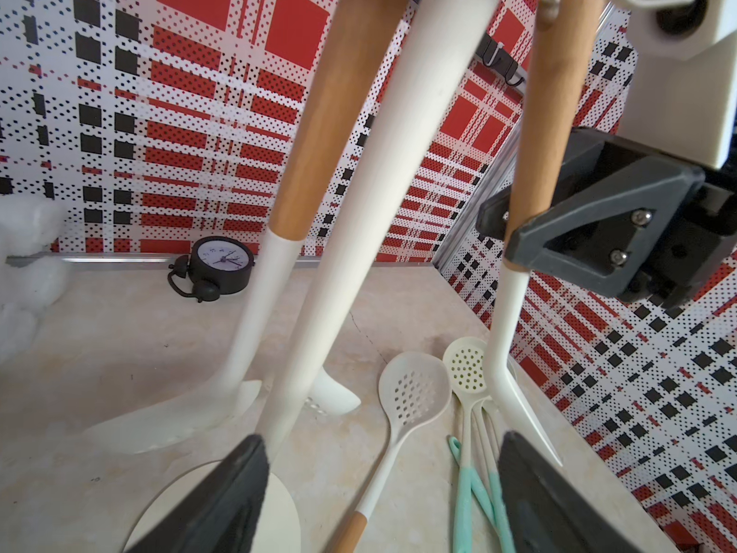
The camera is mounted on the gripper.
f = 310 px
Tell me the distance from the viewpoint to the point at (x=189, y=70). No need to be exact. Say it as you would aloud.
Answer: thirty-eight centimetres
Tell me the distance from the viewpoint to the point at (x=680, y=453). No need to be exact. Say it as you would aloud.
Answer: fifty-five centimetres
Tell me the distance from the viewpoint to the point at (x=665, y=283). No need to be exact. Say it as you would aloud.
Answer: sixteen centimetres
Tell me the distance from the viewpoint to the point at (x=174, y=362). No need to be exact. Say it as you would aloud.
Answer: thirty-eight centimetres
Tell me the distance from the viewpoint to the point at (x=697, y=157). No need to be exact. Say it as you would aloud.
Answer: fourteen centimetres
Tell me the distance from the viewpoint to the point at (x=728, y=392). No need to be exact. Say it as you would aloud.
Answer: fifty centimetres
